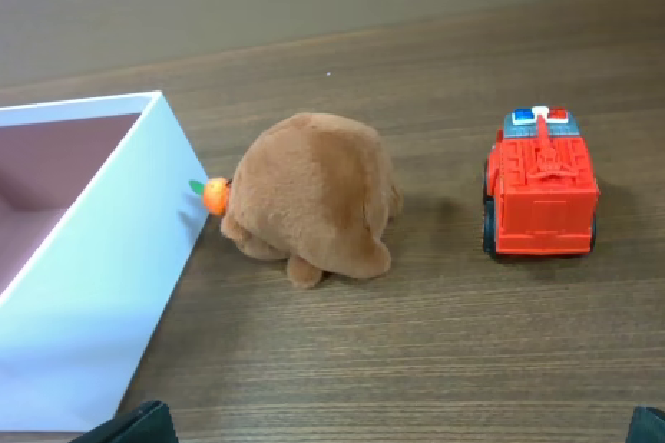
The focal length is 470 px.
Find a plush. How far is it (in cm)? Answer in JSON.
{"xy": [314, 194], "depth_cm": 25.2}
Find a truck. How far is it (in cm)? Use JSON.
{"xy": [543, 184], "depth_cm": 23.4}
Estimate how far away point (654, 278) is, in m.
0.266
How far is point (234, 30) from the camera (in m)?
0.554
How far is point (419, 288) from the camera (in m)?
0.282
